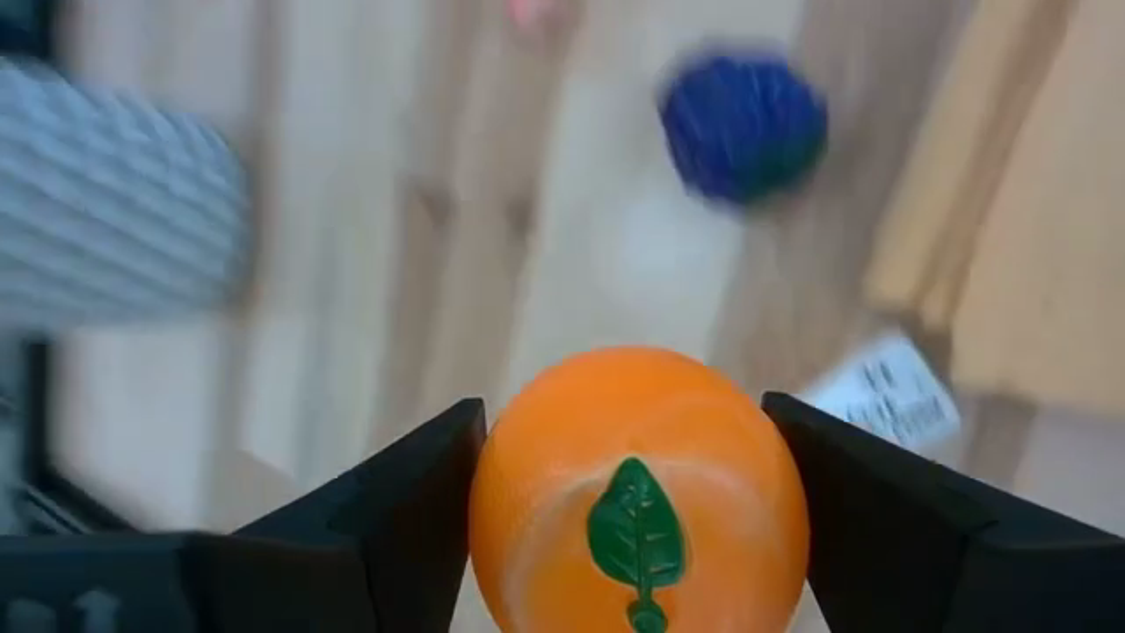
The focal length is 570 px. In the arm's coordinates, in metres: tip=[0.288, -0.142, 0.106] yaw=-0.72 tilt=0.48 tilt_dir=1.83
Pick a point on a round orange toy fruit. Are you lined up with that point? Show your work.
Round orange toy fruit: pixel (642, 502)
Going straight down, the gripper lands at: (620, 422)
Error right in the picture ≈ 0.015 m
Error up in the picture ≈ 0.000 m
Picture right, in the arm's axes = (cos(yaw), sin(yaw)) = (cos(-0.72), sin(-0.72)) = (0.752, -0.659)
Picture up, in the arm's axes = (-sin(yaw), cos(yaw)) = (0.659, 0.752)
Move = error right · picture right + error up · picture up = 0.015 · (0.752, -0.659) + 0.000 · (0.659, 0.752) = (0.011, -0.010) m
Target = tip + move = (0.288, -0.142) + (0.011, -0.010) = (0.299, -0.152) m
Distance to move = √(0.011² + (-0.010)²) = 0.015 m
Lined up (within 0.02 m)? 0.015 < 0.02, so yes
